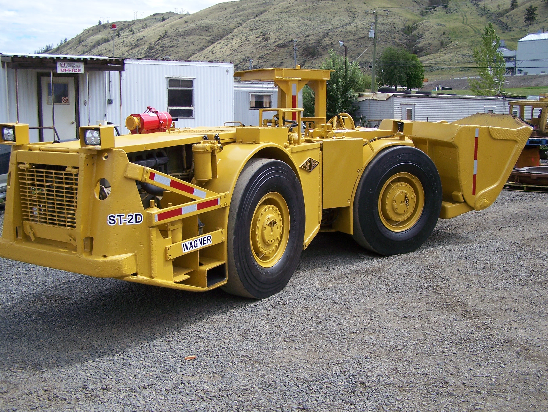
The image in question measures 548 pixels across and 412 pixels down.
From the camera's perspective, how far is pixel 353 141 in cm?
625

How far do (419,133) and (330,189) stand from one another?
2173 mm

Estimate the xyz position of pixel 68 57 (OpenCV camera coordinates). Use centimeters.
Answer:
(-532, -384, 1358)

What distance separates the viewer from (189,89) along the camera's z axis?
1678 centimetres

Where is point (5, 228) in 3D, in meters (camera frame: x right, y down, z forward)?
(-2.23, 0.19, 4.35)

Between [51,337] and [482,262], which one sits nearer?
[51,337]

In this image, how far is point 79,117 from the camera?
15.0 metres

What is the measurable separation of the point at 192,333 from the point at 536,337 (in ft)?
9.41

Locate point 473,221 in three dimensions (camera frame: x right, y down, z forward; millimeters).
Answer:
(3315, 266, 8719)

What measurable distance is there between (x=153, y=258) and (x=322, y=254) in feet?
10.5

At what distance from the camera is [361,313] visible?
15.9 ft

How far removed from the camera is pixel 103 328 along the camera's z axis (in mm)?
4509

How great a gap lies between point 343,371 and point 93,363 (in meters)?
1.83

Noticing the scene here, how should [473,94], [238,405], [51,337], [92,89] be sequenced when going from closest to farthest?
1. [238,405]
2. [51,337]
3. [92,89]
4. [473,94]

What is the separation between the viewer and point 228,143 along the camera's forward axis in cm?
518

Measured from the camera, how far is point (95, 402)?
11.0 feet

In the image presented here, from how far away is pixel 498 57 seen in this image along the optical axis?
3810 centimetres

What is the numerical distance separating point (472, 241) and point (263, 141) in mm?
3862

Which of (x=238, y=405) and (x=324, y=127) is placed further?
(x=324, y=127)

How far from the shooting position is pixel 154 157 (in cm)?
451

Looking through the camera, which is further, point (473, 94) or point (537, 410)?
point (473, 94)

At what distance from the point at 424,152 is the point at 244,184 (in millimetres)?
3471

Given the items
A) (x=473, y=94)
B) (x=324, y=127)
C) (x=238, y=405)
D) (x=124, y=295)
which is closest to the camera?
(x=238, y=405)
